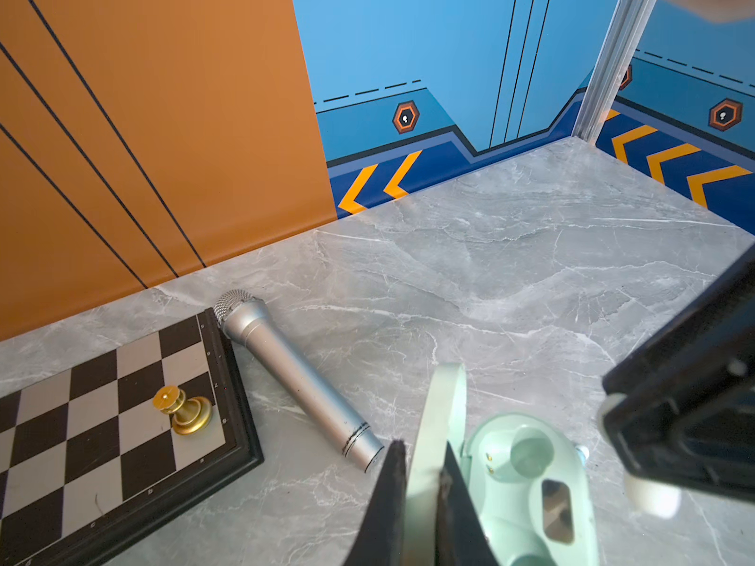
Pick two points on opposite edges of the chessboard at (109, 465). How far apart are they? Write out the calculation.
Actual size ≈ 16.2 cm
Edges: (68, 369), (140, 538)
Size in the image = √((140 - 68)² + (538 - 369)²) = 184 px
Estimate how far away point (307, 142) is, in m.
0.430
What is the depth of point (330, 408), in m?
0.287
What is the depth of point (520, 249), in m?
0.468
